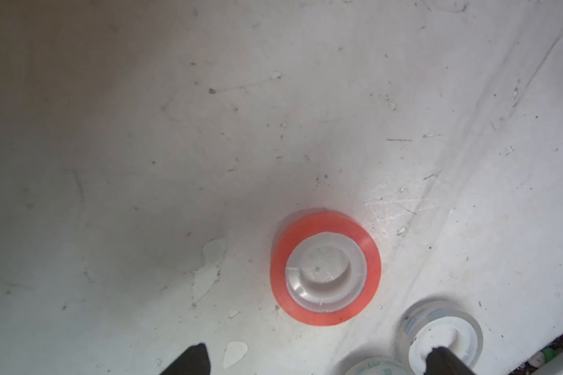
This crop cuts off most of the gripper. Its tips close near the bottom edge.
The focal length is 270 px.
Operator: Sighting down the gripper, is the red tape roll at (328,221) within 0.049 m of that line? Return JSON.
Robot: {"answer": true}
